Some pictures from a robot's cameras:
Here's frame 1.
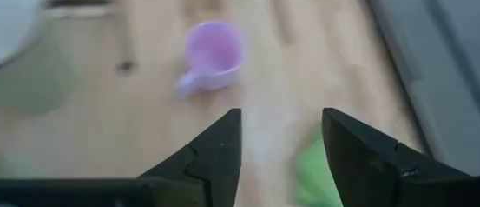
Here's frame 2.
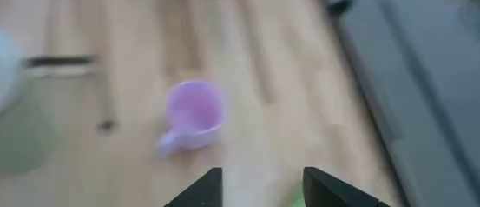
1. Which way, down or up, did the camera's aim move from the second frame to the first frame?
down
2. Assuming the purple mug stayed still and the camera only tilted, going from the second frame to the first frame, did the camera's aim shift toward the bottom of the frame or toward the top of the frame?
toward the bottom of the frame
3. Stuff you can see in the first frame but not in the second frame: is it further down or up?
down
